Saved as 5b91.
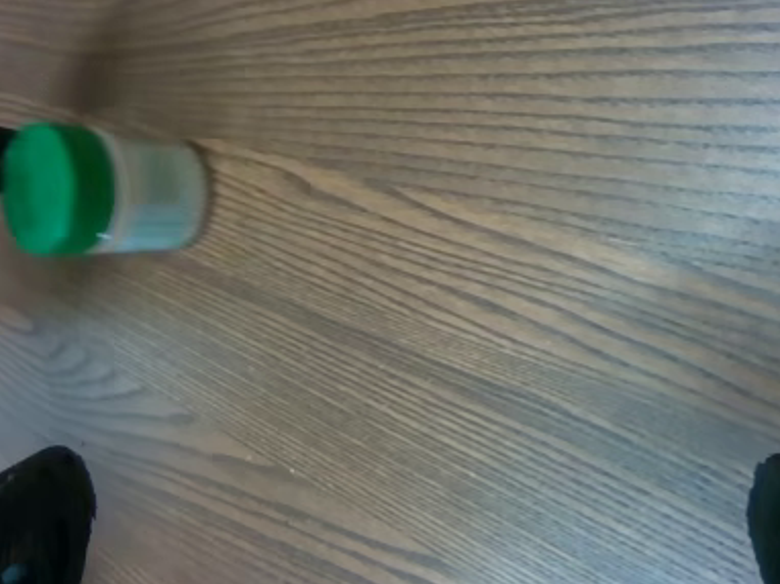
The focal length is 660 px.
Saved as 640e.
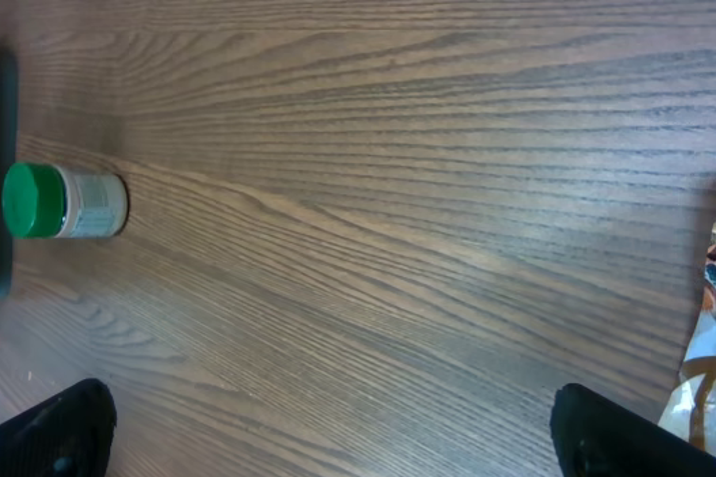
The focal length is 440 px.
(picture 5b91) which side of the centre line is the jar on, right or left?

Left.

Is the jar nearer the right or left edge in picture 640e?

Left.

